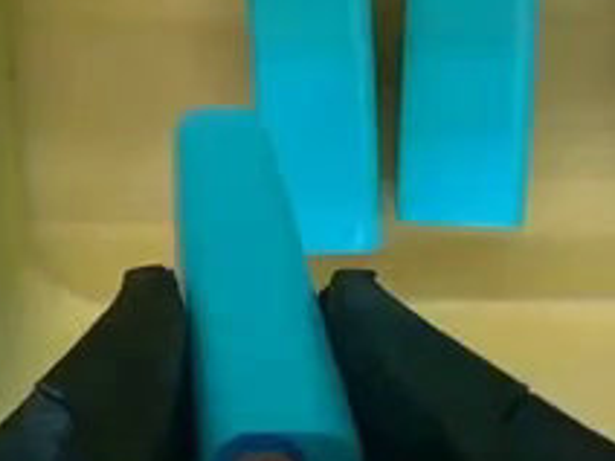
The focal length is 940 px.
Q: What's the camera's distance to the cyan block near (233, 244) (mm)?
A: 103
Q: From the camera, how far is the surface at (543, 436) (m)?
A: 0.072
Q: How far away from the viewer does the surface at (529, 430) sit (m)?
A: 0.072
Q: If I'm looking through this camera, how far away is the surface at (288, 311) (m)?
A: 0.093
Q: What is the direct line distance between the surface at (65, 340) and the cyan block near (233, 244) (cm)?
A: 12.9
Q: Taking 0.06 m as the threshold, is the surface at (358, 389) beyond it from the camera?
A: Yes.
